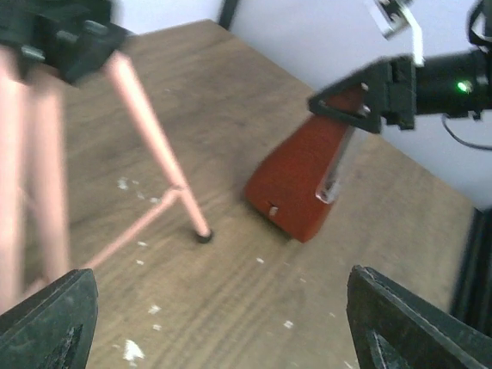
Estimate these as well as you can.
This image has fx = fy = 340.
> What lateral offset separates the pink pole at 5,95 from the gripper's fingertips, in millimeters? Return JSON. Positive means right.
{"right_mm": -77}
> Give the straight-line distance between the stand at 41,29 and the tool tip. I need it in millimeters. Return JSON.
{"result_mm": 105}
> How far vertically does the pink pole at 5,95 sit from the gripper's forward line, in the gripper's own frame, in millimeters? Return JSON. Use signs: + is up.
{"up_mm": 44}
> Forward distance along the approach axis, fingertips to the pink pole at 5,95, in millimeters? Return JSON.
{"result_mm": 46}
